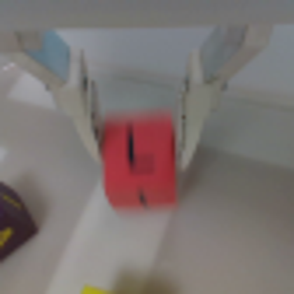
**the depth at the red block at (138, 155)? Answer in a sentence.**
The z-distance from the camera to the red block at (138, 155) is 18.1 cm.

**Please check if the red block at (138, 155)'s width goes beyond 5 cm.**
no

